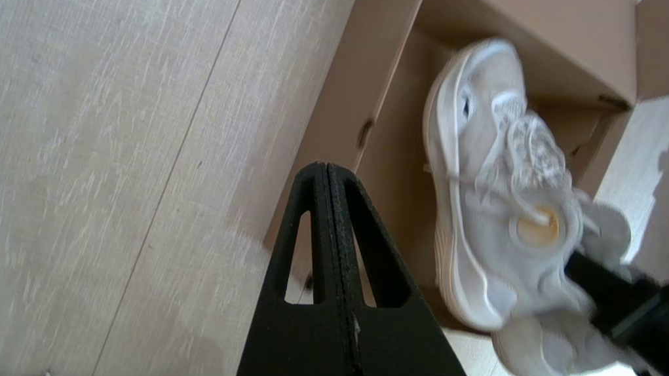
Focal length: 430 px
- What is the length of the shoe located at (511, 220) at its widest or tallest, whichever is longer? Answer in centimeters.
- 28.2 cm
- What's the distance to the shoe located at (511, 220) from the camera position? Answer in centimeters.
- 41.0 cm
